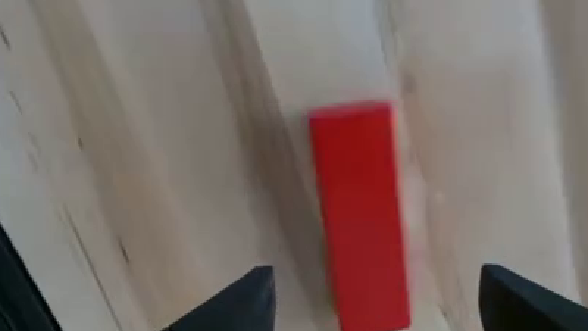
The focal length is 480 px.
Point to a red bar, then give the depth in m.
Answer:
[359, 218], 0.149 m

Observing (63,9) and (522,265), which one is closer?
(63,9)

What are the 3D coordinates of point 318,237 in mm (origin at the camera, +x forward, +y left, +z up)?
(163, -9, -25)

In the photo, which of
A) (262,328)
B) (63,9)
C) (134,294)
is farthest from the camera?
(134,294)

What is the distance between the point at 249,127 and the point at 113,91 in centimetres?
4.1

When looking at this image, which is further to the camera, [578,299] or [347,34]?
[578,299]

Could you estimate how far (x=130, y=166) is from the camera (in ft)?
0.51

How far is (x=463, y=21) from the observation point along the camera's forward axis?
149mm

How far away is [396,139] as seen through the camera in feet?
0.51

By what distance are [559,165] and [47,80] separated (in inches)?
6.58

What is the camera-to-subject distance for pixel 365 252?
152 millimetres

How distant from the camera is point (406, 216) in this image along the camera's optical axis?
0.535ft

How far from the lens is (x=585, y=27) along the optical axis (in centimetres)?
15.1

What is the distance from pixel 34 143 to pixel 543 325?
14.6 cm

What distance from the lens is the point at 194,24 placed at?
14.7 cm

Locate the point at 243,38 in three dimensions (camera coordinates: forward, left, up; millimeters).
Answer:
(148, 15, 37)

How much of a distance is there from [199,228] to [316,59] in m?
0.07

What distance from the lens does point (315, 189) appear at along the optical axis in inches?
6.26
